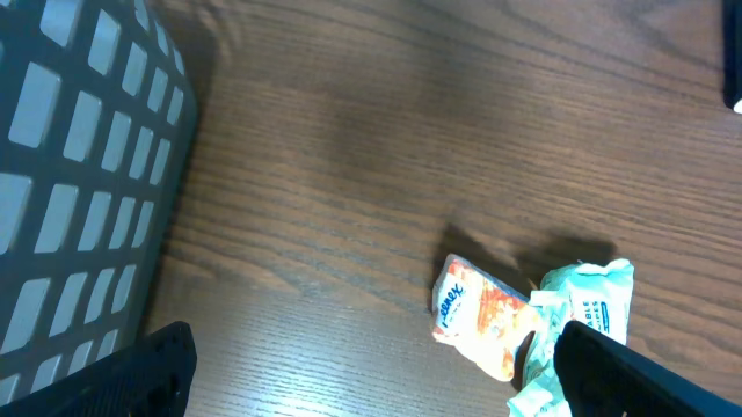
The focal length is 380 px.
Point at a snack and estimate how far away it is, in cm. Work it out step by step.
Pixel: (488, 319)
Edges: (433, 291), (521, 343)
Size in pixels = sqrt((521 - 433)^2 + (343 - 291)^2) = 102 px
Physical size: about 5.8 cm
Depth = focal length * physical size / size in pixels = 380 * 5.8 / 102 = 21.6 cm
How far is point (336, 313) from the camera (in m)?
0.25
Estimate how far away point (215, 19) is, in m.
0.27
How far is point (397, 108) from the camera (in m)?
0.27
